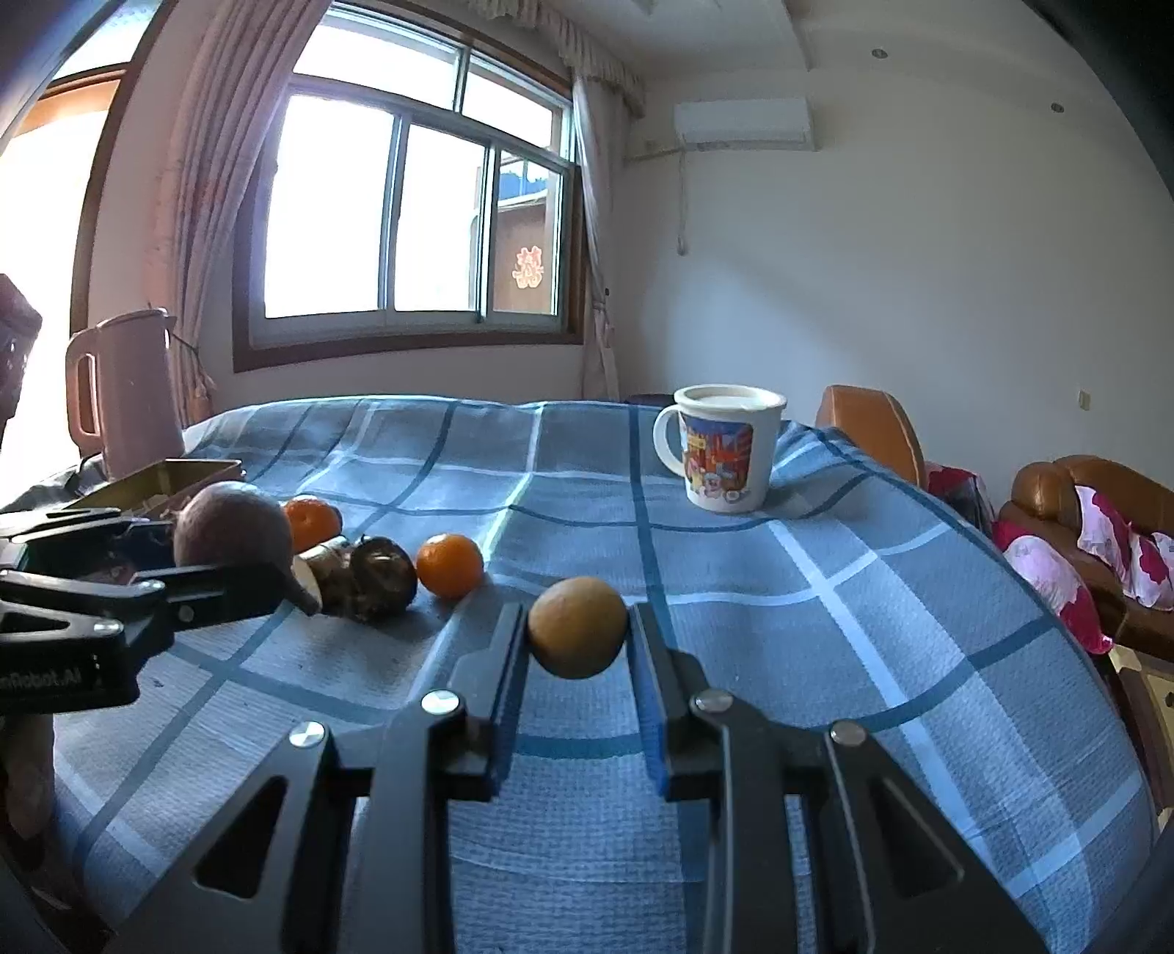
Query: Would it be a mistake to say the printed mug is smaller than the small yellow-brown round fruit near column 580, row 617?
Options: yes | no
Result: yes
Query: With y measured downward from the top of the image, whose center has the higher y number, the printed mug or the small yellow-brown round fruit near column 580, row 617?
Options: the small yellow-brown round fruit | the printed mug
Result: the small yellow-brown round fruit
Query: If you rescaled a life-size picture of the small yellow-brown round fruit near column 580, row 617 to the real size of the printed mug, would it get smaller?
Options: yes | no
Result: no
